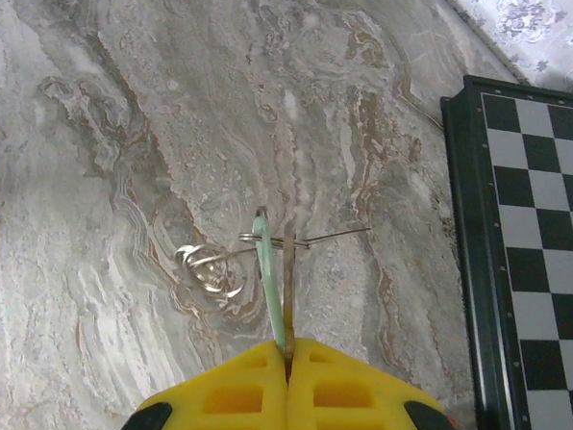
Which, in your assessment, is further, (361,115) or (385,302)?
(361,115)

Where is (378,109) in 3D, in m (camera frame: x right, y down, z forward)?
(0.097, -0.111, 0.397)

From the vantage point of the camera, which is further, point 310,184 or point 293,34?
point 293,34

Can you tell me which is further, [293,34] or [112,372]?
[293,34]

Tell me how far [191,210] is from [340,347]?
173 mm

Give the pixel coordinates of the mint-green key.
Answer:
[273,286]

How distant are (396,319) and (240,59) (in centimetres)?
29.2

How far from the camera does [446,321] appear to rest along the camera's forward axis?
345mm

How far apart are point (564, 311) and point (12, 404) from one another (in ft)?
1.459

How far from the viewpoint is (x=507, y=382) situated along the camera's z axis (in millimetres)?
298

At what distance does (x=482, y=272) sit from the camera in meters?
0.338

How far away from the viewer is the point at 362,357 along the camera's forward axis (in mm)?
319

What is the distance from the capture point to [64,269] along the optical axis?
0.287 meters

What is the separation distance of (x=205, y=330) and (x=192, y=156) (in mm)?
151

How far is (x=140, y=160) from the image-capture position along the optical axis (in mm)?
325

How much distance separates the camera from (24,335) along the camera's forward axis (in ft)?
0.882

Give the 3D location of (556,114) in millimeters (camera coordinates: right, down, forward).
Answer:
(284, -105, 396)

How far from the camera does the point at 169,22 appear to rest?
0.370 m
